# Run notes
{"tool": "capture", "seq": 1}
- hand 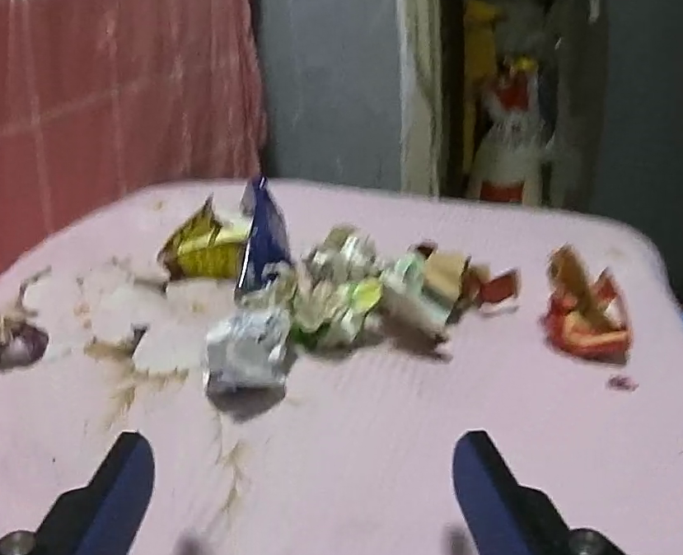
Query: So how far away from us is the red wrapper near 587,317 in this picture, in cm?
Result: Approximately 20.9 centimeters
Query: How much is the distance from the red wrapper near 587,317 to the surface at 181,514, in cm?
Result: Approximately 18.4 centimeters
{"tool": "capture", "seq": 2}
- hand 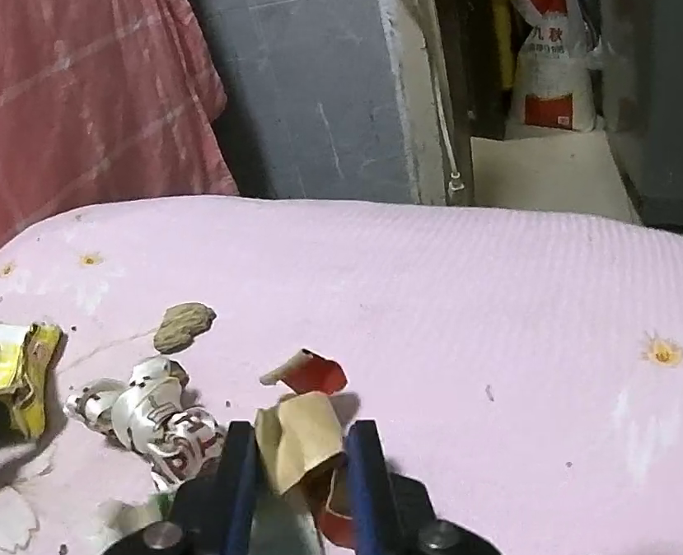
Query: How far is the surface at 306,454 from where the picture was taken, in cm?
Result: Approximately 11.4 centimeters
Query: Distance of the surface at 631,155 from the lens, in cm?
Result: Approximately 97.0 centimeters
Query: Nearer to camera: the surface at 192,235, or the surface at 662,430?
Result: The surface at 662,430
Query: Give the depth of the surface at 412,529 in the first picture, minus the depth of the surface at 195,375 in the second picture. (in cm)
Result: -4.3 centimeters
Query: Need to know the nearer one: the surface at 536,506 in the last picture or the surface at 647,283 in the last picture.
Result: The surface at 536,506 in the last picture
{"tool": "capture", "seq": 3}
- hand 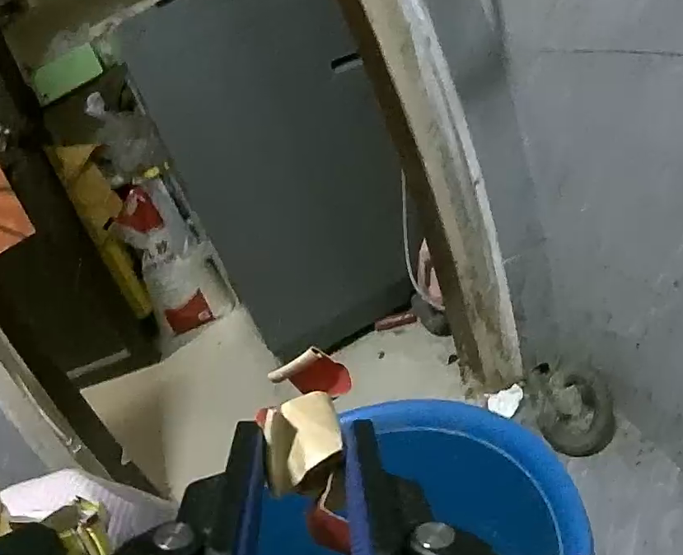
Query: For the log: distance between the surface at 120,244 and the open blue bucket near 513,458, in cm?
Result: Approximately 145.7 centimeters
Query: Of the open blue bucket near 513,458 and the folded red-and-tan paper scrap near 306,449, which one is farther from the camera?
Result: The open blue bucket
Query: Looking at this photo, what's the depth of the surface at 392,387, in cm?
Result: Approximately 102.0 centimeters
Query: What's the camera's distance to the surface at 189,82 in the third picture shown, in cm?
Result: Approximately 87.4 centimeters
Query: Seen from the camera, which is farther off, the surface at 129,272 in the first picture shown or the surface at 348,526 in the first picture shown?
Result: The surface at 129,272 in the first picture shown
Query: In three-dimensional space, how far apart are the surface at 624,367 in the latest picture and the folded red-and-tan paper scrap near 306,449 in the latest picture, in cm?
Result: Approximately 72.6 centimeters
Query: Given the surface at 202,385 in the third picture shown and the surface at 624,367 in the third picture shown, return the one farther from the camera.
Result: The surface at 202,385 in the third picture shown
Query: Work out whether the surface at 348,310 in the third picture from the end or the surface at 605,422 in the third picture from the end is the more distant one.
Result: The surface at 348,310 in the third picture from the end
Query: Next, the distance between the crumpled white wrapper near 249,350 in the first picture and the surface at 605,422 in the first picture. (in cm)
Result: Approximately 14.1 centimeters
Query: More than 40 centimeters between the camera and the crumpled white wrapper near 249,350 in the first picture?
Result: No
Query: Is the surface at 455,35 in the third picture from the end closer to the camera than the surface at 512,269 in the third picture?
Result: No
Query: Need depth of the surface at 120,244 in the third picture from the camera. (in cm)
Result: Approximately 148.0 centimeters
